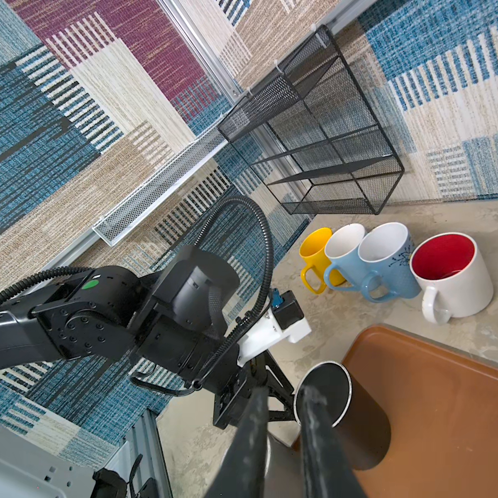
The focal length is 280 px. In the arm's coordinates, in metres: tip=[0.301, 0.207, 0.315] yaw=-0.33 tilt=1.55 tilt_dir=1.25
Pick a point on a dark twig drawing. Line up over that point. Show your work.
Dark twig drawing: pixel (404, 257)
Where the gripper would land: below the picture
Gap right in the picture ≈ 0.081 m
Gap up in the picture ≈ 0.294 m
Picture right, in the arm's axes = (cos(yaw), sin(yaw)) = (cos(-0.33), sin(-0.33)) = (0.946, -0.324)
Picture up, in the arm's axes = (-sin(yaw), cos(yaw)) = (0.324, 0.946)
Move = gap right * picture right + gap up * picture up = 0.081 * (0.946, -0.324) + 0.294 * (0.324, 0.946) = (0.172, 0.252) m
New position = tip + move = (0.301, 0.207) + (0.172, 0.252) = (0.473, 0.459) m
Distance to move = sqrt(0.172^2 + 0.252^2) = 0.305 m
Lined up before moving (within 0.02 m)? 0.305 >= 0.02, so no
